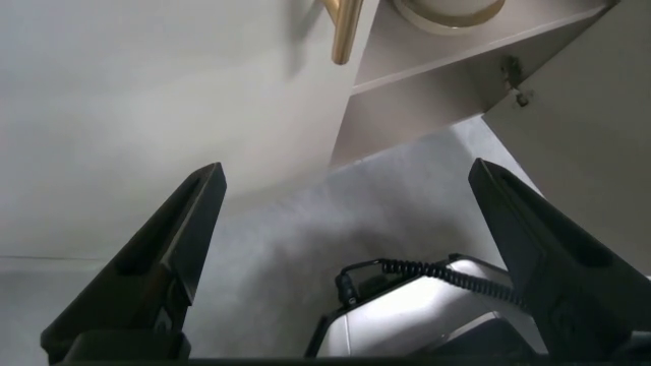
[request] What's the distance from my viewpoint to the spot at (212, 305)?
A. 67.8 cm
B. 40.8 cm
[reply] A
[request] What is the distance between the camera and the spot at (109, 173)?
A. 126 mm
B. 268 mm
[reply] B
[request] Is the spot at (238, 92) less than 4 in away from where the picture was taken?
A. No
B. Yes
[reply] A
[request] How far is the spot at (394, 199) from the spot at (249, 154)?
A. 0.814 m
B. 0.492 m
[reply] B
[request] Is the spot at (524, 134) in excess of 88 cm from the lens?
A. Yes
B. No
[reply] B
